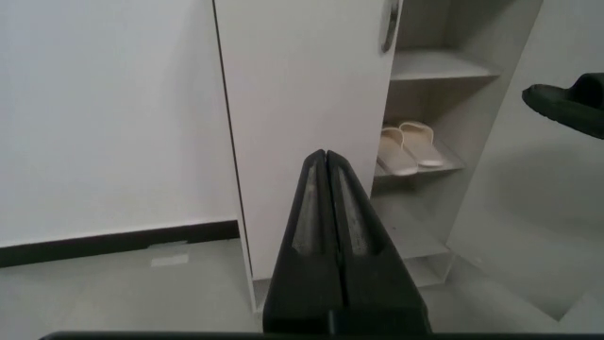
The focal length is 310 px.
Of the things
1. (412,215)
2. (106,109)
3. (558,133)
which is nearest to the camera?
(558,133)

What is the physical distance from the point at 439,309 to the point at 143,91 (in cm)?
90.3

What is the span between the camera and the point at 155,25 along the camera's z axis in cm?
62.2

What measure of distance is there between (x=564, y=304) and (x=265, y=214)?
61.2cm

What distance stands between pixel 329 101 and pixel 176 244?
69.7 cm

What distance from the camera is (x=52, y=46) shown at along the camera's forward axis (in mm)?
607

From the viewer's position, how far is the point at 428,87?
82.6 cm

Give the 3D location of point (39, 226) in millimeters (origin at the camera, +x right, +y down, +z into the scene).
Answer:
(-709, 143, 825)

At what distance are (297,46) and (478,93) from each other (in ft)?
1.415

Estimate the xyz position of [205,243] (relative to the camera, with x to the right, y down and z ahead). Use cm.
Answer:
(-29.6, 21.6, 95.2)

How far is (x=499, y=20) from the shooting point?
22.69 inches

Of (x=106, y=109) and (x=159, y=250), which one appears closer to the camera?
(x=106, y=109)

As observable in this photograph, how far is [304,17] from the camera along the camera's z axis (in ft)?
1.372

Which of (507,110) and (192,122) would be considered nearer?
(507,110)

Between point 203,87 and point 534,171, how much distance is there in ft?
2.304

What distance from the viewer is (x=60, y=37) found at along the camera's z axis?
1.971 ft

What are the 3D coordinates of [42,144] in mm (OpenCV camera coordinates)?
(-598, -66, 707)

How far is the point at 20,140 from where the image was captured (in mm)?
692

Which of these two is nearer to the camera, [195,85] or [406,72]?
[406,72]

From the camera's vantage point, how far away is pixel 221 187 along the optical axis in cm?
87.0

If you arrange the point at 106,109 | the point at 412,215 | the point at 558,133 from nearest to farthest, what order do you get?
the point at 558,133 → the point at 106,109 → the point at 412,215

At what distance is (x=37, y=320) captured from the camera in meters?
0.759

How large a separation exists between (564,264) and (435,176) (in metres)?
0.325
